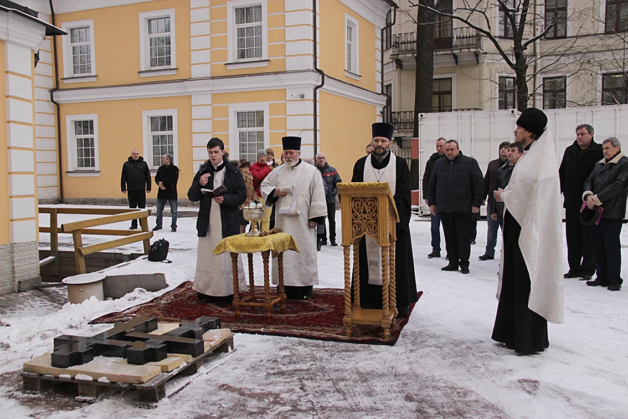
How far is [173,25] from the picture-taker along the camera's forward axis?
1739cm

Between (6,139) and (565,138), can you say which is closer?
(6,139)

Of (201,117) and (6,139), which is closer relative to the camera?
(6,139)

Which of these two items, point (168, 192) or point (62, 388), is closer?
point (62, 388)

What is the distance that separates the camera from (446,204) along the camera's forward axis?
8.14 m

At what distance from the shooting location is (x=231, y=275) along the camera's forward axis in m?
6.32

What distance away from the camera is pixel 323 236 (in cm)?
1031

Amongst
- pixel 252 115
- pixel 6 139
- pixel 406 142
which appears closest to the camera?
pixel 6 139

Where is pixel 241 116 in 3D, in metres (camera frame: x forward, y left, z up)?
(17.06, 2.17, 2.79)

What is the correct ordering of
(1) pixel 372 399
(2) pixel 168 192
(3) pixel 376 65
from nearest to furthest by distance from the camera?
(1) pixel 372 399
(2) pixel 168 192
(3) pixel 376 65

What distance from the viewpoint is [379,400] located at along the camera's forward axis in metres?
3.72

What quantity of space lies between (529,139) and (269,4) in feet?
43.3

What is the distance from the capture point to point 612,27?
2200 cm

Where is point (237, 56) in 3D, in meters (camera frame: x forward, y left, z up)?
(16.98, 2.26, 4.55)

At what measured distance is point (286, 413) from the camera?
11.6 feet

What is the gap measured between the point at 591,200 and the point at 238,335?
446cm

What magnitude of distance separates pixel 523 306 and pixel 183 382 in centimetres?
268

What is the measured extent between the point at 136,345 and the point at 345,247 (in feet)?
6.04

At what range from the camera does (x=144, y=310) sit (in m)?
6.04

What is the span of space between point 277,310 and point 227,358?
1.47 m

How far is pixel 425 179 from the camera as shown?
1049cm

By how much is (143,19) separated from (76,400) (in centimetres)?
1618

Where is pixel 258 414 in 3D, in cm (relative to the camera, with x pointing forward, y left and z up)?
(352, 34, -126)
